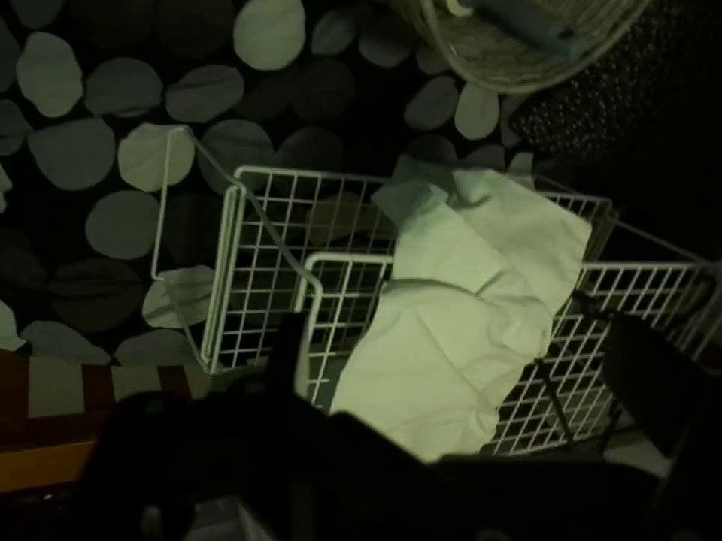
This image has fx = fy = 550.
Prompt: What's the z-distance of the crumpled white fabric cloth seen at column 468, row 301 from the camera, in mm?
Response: around 422 millimeters

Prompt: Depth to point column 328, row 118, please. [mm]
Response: around 701 millimeters

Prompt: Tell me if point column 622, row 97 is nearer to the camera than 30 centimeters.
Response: no

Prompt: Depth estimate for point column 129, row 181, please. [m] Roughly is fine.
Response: around 0.65 meters

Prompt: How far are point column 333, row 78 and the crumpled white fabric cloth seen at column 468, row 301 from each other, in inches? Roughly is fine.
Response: around 15 inches

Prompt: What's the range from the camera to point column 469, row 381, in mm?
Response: around 455 millimeters

